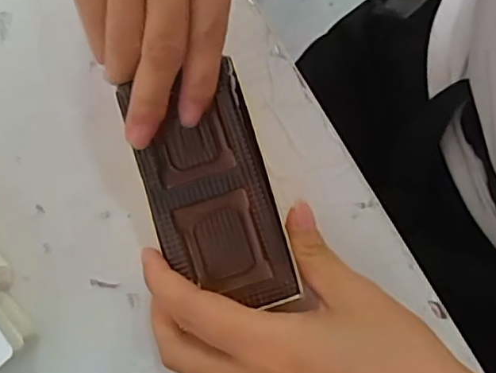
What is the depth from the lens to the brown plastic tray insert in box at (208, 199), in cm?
25.1
